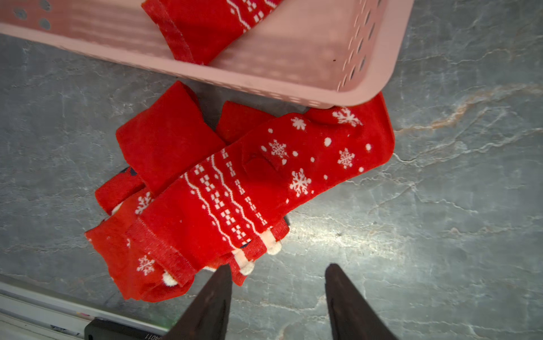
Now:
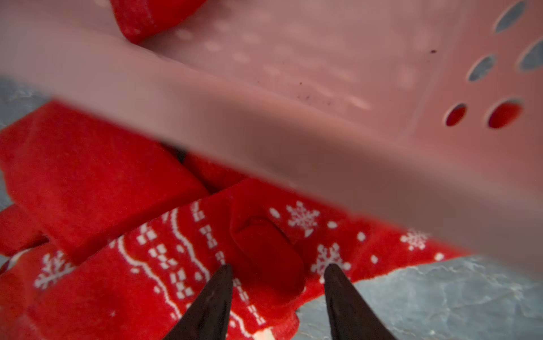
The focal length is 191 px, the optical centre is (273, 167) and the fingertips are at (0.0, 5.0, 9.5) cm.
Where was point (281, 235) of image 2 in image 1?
[269, 164]
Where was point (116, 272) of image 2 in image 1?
[183, 192]
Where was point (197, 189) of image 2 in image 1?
[221, 144]
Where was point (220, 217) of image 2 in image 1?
[236, 155]
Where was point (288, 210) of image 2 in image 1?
[270, 145]
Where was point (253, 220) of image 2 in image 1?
[253, 155]
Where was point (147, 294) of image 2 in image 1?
[198, 209]
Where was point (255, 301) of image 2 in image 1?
[259, 209]
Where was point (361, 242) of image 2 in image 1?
[314, 163]
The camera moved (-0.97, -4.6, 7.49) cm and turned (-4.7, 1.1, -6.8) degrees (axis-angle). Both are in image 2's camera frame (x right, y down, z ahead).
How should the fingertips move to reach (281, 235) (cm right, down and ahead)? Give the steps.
Same point in image 1: (269, 164)
Lens distortion: small
With the camera's turn undone = (269, 164) rotated by (4.7, -1.1, 6.8) degrees = (267, 148)
Disparity in y = 148 − 235 = -87 px
Pixels from centre = 148 − 167 = -19 px
Depth = (focal length × move down − pixels from centre × move ahead) / disparity = (191 × (-4.6) − (-19) × 7.49) / (-87) = (-878.6 − (-142.31)) / (-87) = -736.29 / (-87) = 8.5 cm
Right of the camera ≈ 0.3 cm
Down from the camera ≈ 2.8 cm
Offset = (right, down, depth) − fingertips = (0.3, 2.8, 8.5) − (0.0, 5.0, 9.5) = (0.3, -2.2, -1.0) cm
Between the fingers? no
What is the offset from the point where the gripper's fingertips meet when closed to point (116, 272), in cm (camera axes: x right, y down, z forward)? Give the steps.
Same point in image 1: (183, 192)
Lens distortion: small
With the camera's turn undone = (183, 192) rotated by (4.7, -1.1, 6.8) degrees = (178, 165)
Disparity in y = 165 − 272 = -107 px
Pixels from centre = 165 − 167 = -2 px
Depth = (focal length × move down − pixels from centre × move ahead) / disparity = (191 × (-4.6) − (-2) × 7.49) / (-107) = (-878.6 − (-14.98)) / (-107) = -863.62 / (-107) = 8.1 cm
Right of the camera ≈ -6.7 cm
Down from the camera ≈ 4.1 cm
Offset = (right, down, depth) − fingertips = (-6.7, 4.1, 8.1) − (0.0, 5.0, 9.5) = (-6.7, -0.9, -1.4) cm
Between the fingers? no
